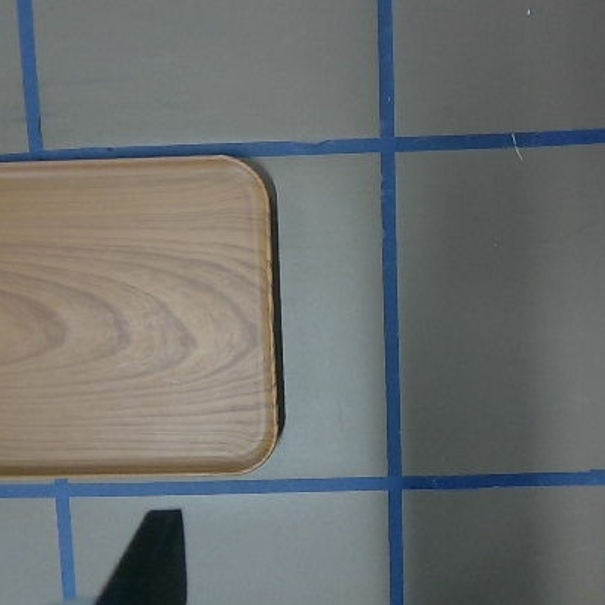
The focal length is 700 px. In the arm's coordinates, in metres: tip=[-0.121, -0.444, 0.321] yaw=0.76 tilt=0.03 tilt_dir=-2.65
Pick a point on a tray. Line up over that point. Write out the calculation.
Tray: pixel (65, 318)
Spot straight below the gripper: (370, 310)
Error right in the picture ≈ -0.218 m
Error up in the picture ≈ -0.004 m
Picture right, in the arm's axes = (cos(yaw), sin(yaw)) = (cos(0.76), sin(0.76)) = (0.725, 0.689)
Picture up, in the arm's axes = (-sin(yaw), cos(yaw)) = (-0.689, 0.725)
Move = error right × picture right + error up × picture up = -0.218 × (0.725, 0.689) + (-0.004) × (-0.689, 0.725) = (-0.155, -0.153) m
Target = tip + move = (-0.121, -0.444) + (-0.155, -0.153) = (-0.276, -0.597) m
Length of the move = √((-0.155)² + (-0.153)²) = 0.218 m
Lined up before moving (within 0.02 m)? 0.218 ≥ 0.02, so no
